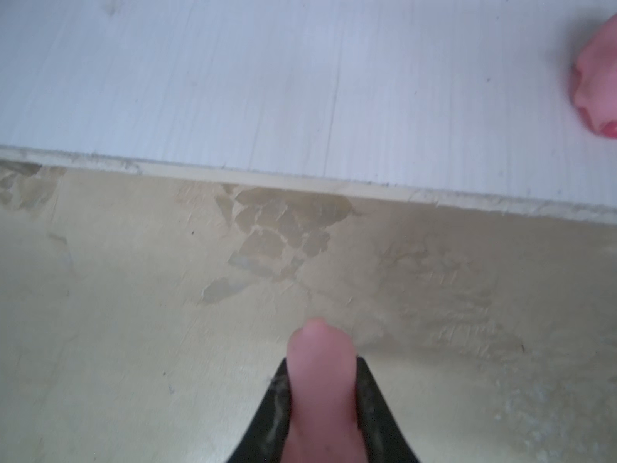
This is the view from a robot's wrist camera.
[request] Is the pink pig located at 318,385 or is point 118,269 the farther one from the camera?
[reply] point 118,269
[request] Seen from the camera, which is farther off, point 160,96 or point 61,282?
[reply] point 61,282
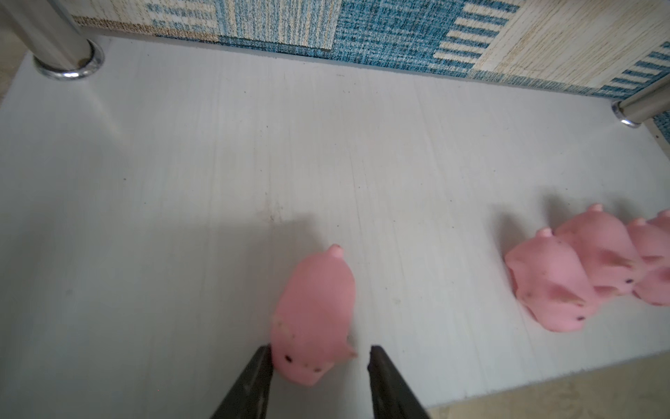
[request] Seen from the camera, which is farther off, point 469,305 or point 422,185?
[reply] point 422,185
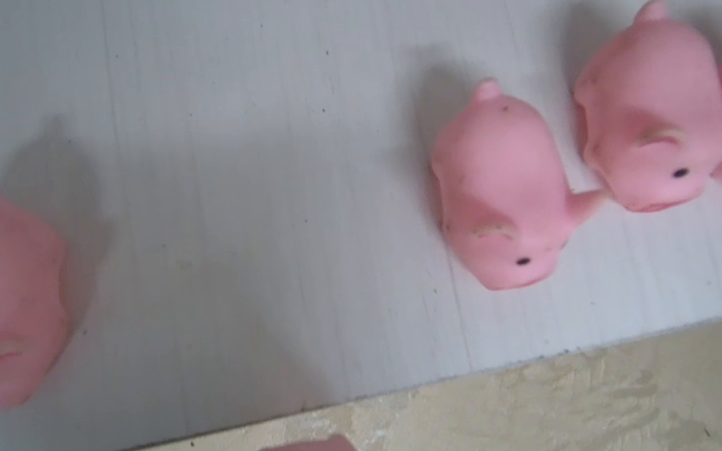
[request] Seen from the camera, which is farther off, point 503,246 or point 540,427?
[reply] point 540,427
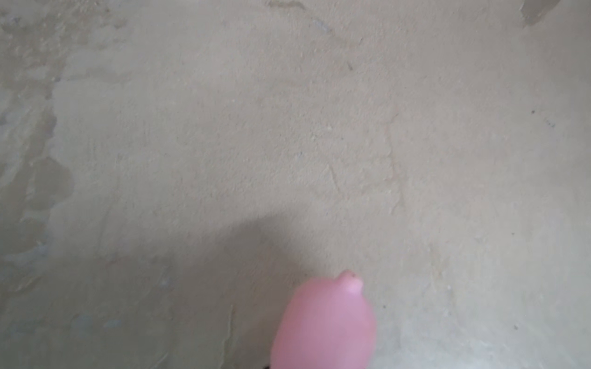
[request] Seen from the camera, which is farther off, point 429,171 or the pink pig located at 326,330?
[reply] point 429,171
